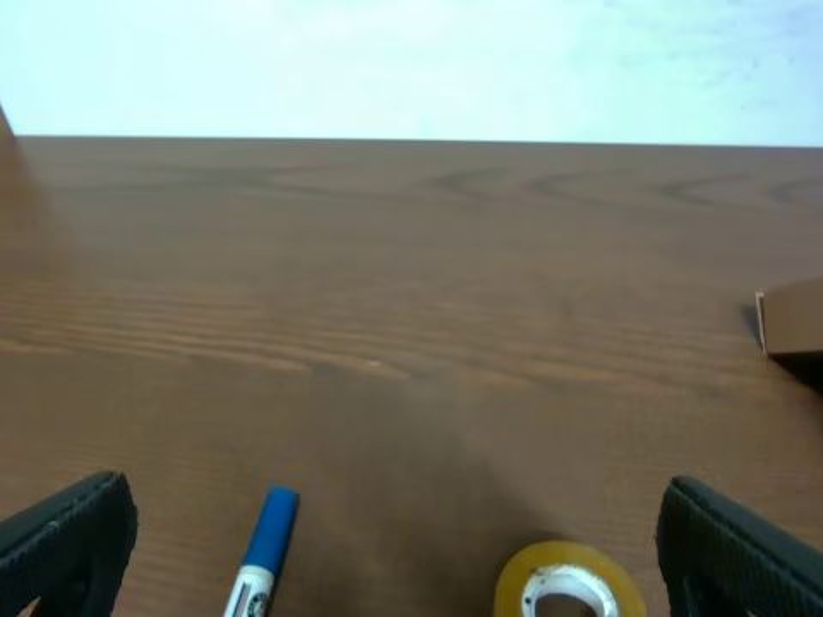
Between the tape roll and the image centre, which has the smaller pixel x-coordinate, the object or the centre?
the centre

To push the tape roll toward the gripper, which side of it should your hand go on, right or left, as seen from the camera?
right

